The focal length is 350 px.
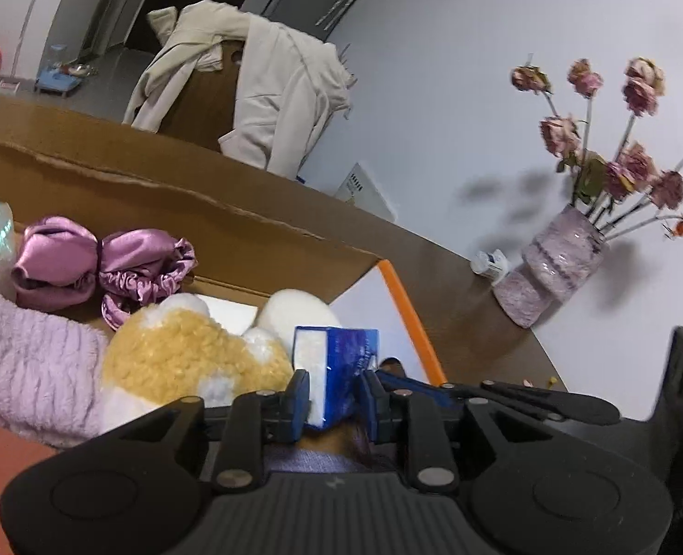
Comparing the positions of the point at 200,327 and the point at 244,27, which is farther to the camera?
the point at 244,27

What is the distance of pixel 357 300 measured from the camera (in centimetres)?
27.4

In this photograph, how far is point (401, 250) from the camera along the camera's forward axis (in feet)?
1.653

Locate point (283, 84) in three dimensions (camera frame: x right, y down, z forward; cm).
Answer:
(-14.8, -50.3, 78.6)

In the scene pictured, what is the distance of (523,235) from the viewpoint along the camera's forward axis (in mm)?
719

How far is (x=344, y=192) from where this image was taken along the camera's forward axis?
1399 millimetres

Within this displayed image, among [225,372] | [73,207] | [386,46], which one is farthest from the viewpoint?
[386,46]

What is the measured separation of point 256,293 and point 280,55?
77.4cm

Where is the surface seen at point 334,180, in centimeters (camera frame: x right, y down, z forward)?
(-3.0, -44.2, 153.2)

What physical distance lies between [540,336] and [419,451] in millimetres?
689

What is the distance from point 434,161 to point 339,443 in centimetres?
99.1

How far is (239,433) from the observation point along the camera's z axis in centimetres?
7.6

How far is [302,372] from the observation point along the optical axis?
0.139 m

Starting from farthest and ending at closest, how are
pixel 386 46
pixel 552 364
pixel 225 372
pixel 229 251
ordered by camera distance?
pixel 386 46 > pixel 552 364 > pixel 229 251 > pixel 225 372

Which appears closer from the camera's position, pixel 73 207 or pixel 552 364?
pixel 73 207

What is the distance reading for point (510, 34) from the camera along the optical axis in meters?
0.821

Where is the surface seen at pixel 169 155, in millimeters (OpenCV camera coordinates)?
(-193, -139, 337)

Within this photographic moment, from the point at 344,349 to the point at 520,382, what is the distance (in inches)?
15.14

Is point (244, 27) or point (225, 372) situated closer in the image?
point (225, 372)

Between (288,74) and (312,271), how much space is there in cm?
74.7

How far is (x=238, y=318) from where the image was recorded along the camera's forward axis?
225mm

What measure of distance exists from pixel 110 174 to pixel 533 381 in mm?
574

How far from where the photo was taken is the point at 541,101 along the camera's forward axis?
0.715 metres
